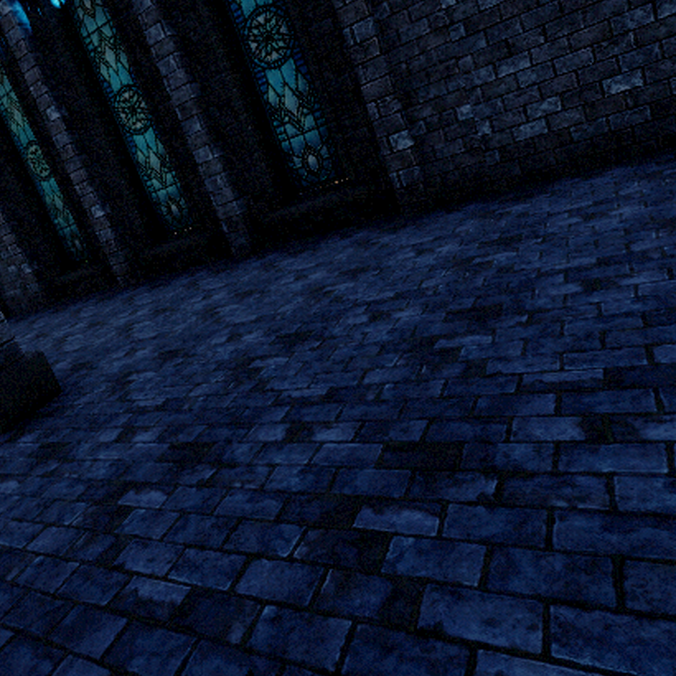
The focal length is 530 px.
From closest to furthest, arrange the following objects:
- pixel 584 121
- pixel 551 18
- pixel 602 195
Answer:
pixel 602 195, pixel 551 18, pixel 584 121

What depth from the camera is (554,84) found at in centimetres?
600

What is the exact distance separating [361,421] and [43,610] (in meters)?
1.75

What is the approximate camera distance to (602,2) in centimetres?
549

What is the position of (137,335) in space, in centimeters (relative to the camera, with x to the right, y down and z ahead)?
(-249, -5, 629)

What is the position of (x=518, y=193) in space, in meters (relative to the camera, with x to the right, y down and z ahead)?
(2.08, -1.73, 6.36)

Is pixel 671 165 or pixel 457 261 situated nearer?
pixel 457 261

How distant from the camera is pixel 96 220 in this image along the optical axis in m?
9.51

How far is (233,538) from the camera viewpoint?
2.46 metres

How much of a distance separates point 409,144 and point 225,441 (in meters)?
5.01

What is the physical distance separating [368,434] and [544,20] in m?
5.32

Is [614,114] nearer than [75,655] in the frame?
No

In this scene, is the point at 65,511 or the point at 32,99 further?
the point at 32,99

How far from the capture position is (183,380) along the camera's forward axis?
14.5ft

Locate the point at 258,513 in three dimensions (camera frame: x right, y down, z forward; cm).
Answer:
(-39, 80, 257)

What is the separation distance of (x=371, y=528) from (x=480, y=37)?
5.85m

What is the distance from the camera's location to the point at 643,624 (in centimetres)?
167

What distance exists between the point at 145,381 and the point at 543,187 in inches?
192

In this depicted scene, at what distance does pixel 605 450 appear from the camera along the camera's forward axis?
89.9 inches

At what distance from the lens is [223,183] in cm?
809

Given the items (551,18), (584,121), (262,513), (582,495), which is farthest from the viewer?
(584,121)

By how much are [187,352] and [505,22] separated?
506cm

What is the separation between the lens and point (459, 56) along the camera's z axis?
20.2 feet
